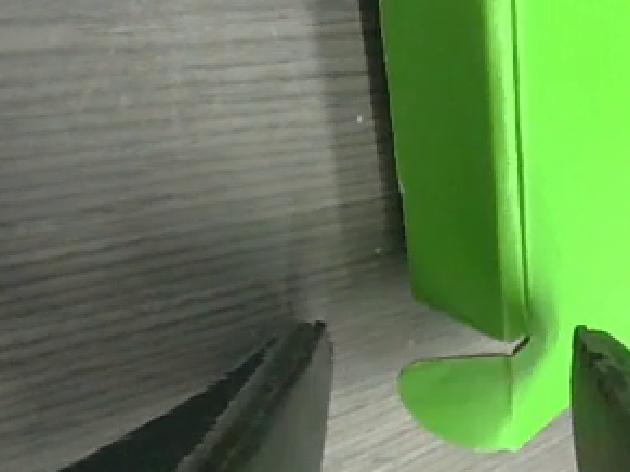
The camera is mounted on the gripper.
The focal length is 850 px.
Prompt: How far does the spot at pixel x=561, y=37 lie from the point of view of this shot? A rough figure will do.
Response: 13 cm.

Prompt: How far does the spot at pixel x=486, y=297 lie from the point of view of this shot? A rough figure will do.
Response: 14 cm.

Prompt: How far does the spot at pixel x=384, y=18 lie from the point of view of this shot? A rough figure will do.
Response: 14 cm.

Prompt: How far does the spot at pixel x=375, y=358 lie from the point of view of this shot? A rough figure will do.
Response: 17 cm.

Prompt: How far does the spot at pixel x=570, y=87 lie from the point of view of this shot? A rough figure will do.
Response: 13 cm.

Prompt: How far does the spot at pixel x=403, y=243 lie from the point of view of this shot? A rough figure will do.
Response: 16 cm.

